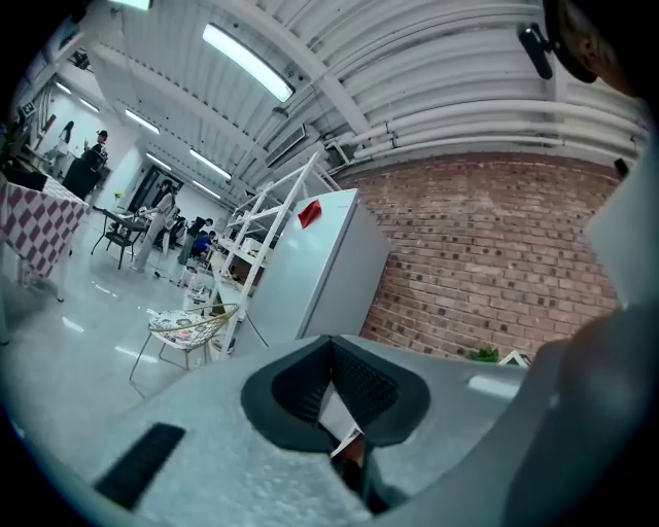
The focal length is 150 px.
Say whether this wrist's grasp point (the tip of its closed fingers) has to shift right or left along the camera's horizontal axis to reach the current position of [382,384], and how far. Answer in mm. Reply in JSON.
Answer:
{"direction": "right", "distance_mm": 17}

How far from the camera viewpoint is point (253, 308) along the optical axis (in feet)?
2.813

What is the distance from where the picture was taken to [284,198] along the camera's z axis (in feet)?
6.045

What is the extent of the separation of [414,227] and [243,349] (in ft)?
4.627

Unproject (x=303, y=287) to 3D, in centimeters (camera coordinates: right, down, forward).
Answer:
(-11.0, 12.5, 65.4)

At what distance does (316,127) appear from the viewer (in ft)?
5.802

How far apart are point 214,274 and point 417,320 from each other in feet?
8.108

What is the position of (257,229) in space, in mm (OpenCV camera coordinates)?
(-922, -386, 1906)

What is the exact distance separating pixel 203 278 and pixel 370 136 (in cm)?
296.8

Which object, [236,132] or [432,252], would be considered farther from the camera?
[236,132]

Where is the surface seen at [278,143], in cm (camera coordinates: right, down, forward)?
(-87.7, -201.3, 228.9)

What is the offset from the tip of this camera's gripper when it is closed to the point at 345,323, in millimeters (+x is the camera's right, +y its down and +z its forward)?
(83, 305, 703)

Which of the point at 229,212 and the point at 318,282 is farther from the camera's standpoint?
the point at 229,212

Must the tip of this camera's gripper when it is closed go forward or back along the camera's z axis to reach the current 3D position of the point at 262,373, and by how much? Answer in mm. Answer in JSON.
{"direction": "back", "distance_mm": 52}

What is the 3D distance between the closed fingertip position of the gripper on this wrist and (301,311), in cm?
53.6

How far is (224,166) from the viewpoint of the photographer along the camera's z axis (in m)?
3.430

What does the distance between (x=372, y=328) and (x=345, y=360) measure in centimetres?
102.1

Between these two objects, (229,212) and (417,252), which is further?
(229,212)

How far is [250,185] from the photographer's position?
4.215 meters

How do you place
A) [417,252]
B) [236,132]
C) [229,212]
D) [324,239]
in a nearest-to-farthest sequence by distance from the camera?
[324,239] < [417,252] < [236,132] < [229,212]

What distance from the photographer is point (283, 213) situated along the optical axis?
1034 mm

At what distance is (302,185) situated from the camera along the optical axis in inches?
43.92

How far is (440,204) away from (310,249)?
1041mm

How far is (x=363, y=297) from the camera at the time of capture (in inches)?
35.73

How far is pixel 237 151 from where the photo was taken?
273.0 cm

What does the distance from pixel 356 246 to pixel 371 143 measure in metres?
1.400

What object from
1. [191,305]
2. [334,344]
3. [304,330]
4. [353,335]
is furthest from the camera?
[191,305]
